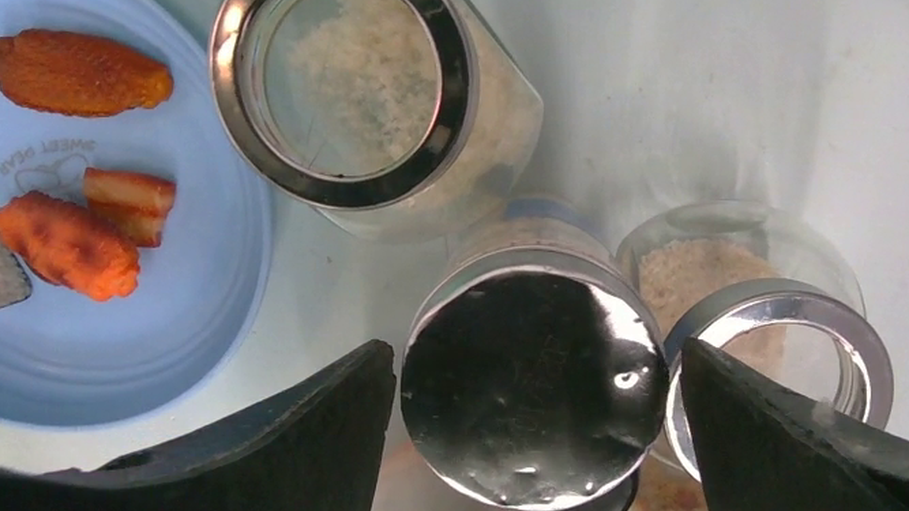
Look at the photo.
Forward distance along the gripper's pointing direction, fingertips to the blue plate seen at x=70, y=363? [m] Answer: About 0.061 m
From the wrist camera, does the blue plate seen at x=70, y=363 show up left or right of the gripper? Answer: Left
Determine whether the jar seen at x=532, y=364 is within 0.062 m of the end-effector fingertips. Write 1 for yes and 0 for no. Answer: 1
